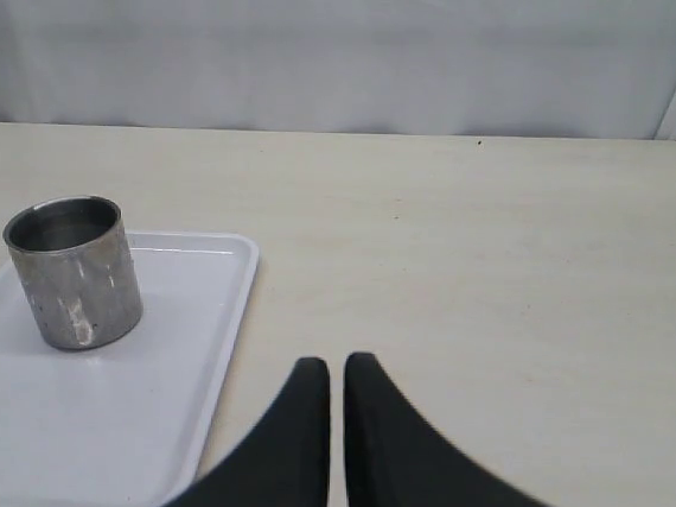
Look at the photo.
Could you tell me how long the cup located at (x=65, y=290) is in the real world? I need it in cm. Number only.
10.5
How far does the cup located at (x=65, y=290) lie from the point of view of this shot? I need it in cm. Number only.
36.8
